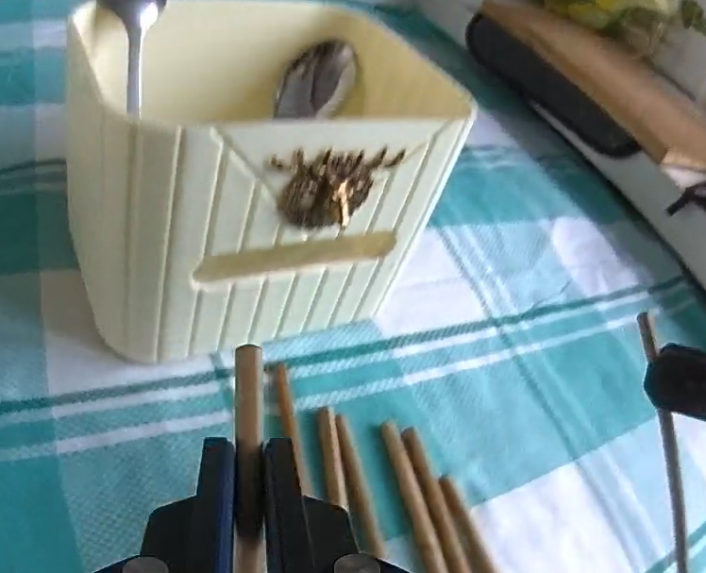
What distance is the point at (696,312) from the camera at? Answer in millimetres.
roughly 432 mm
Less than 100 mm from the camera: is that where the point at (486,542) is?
no
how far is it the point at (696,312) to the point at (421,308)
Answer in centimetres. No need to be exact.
roughly 27 cm
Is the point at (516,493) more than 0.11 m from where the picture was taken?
yes
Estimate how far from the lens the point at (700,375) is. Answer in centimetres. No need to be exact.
roughly 16 cm
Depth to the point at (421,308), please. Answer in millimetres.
roughly 330 mm
